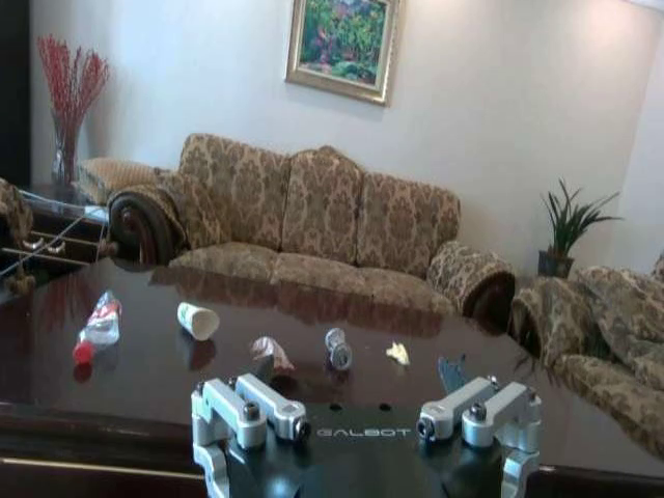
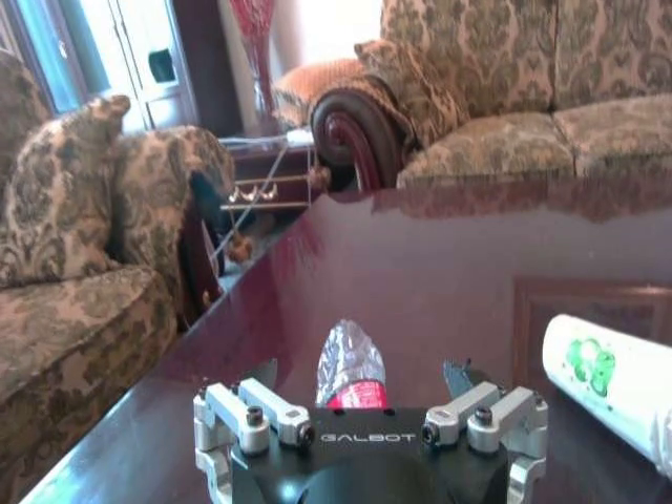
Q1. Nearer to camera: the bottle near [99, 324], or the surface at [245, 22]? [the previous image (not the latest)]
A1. the bottle near [99, 324]

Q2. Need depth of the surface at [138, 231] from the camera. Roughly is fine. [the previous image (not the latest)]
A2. roughly 6 ft

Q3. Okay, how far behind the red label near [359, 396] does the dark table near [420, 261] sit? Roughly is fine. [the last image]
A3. roughly 1 ft

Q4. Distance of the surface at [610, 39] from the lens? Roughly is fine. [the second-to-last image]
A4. roughly 9 ft

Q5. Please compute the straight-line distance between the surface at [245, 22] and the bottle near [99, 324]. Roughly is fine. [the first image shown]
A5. roughly 7 ft

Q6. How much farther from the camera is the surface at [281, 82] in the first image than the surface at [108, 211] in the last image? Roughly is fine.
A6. 6 ft

